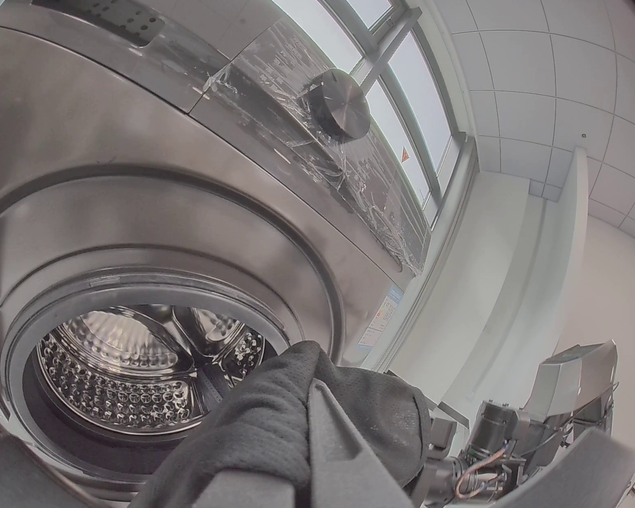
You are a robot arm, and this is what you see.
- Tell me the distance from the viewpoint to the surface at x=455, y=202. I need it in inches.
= 77.7
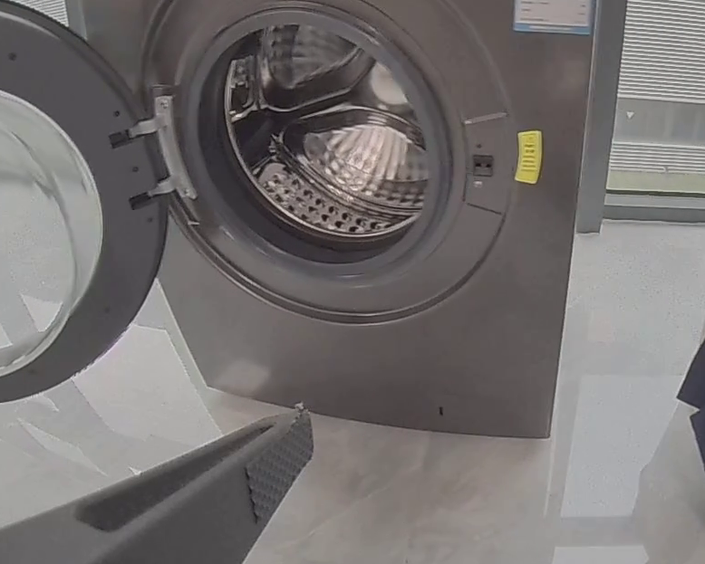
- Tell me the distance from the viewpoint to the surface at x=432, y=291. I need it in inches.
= 22.3
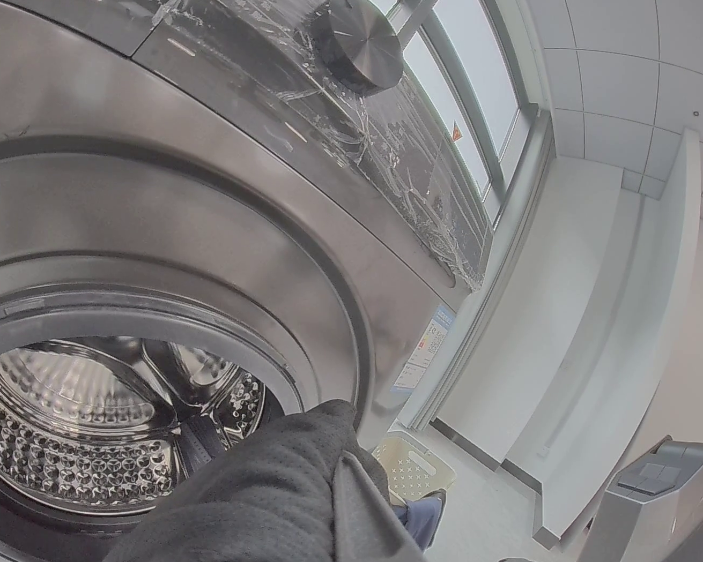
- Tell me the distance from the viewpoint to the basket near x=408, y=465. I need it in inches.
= 32.4
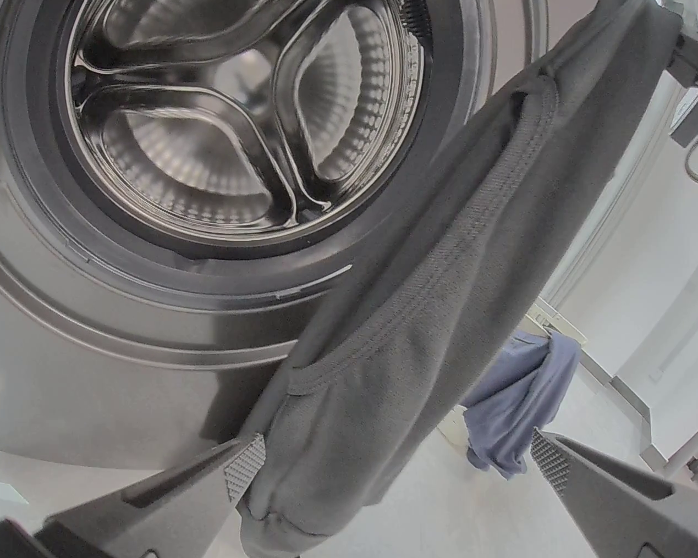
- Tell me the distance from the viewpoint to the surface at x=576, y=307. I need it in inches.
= 67.5
